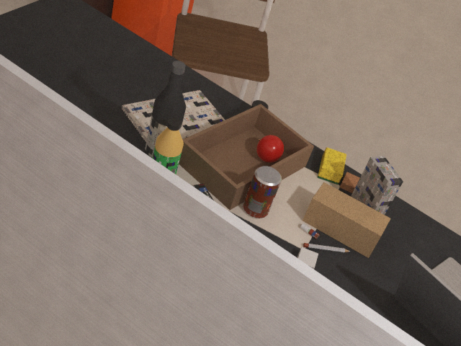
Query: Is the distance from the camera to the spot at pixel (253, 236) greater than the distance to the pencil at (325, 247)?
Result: Nope
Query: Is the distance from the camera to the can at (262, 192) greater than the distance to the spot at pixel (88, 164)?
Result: Yep
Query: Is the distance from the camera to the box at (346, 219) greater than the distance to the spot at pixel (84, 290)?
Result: Yep
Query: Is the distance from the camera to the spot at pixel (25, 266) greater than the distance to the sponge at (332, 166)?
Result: Nope
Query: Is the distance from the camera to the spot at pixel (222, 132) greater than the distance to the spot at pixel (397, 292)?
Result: Yep
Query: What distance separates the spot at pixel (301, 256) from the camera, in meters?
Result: 1.58 m
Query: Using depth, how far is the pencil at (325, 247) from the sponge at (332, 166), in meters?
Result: 0.27 m
